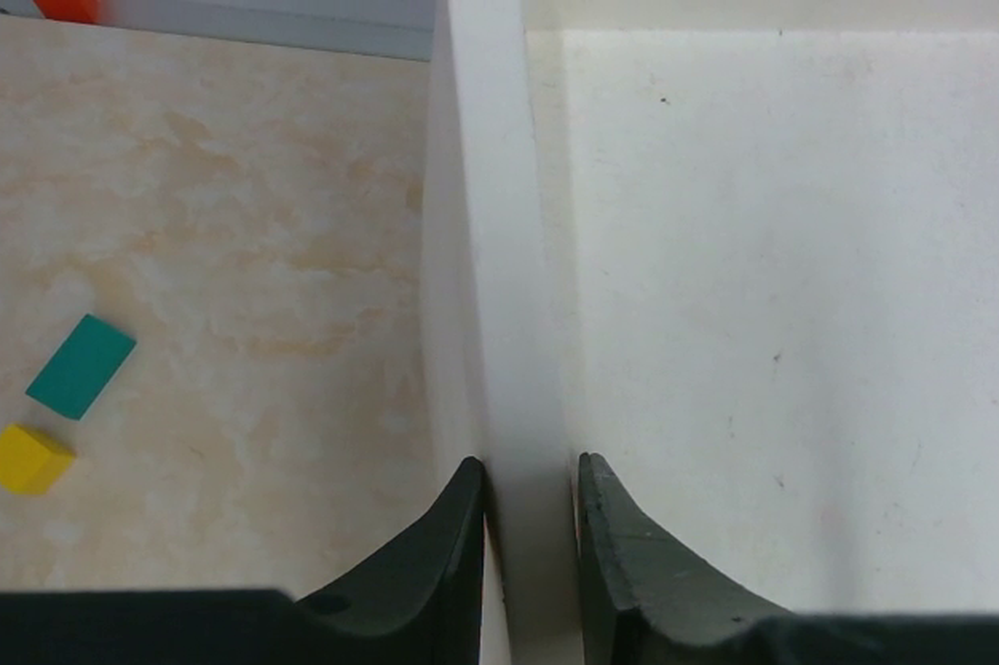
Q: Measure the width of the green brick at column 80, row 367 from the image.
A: Around 28 mm.
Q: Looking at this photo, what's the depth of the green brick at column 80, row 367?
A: Around 352 mm.
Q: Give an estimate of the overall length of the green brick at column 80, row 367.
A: Around 49 mm.
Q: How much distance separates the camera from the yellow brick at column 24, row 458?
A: Around 327 mm.
